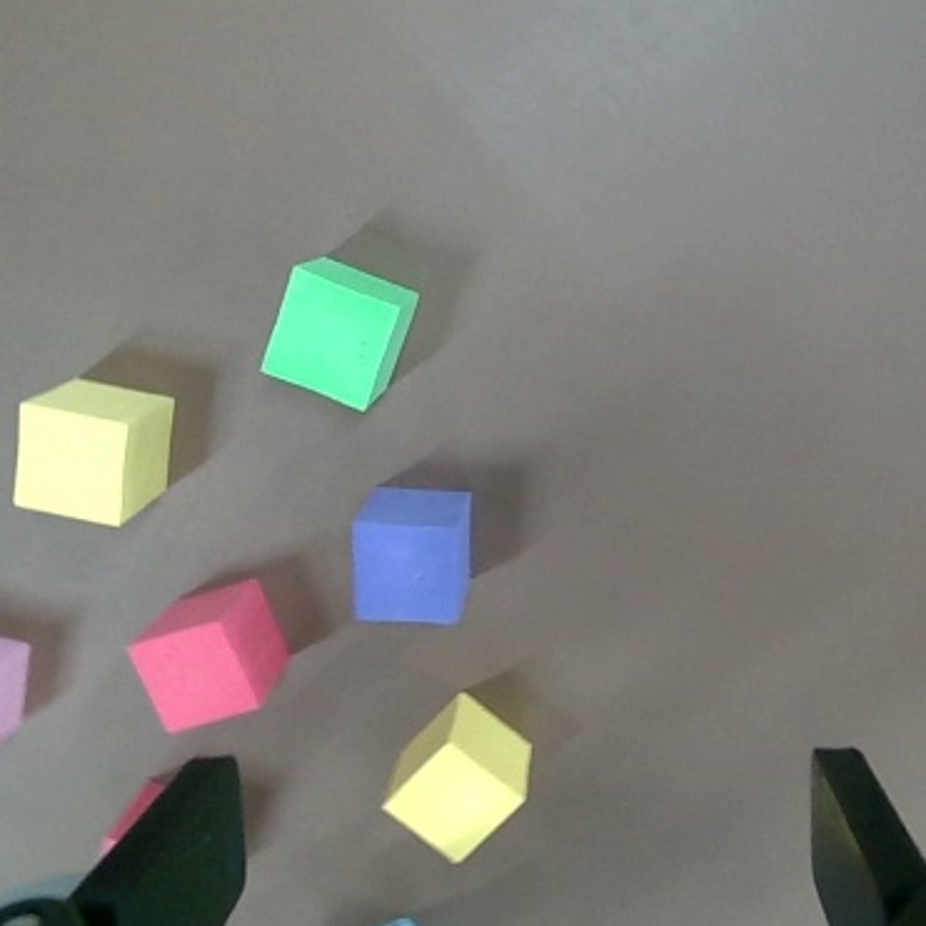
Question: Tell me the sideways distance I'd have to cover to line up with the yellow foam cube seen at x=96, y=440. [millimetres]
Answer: 256 millimetres left

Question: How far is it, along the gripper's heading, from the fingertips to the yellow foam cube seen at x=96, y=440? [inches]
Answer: around 14.4 inches

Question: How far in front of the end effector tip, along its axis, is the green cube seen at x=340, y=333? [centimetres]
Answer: around 35.9 centimetres

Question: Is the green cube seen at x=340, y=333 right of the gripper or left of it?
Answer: left

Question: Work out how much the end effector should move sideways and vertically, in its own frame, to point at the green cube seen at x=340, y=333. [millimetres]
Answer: 119 millimetres left, then 64 millimetres up

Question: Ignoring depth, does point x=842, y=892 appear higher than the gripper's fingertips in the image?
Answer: no

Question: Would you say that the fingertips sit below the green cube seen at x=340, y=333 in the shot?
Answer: yes

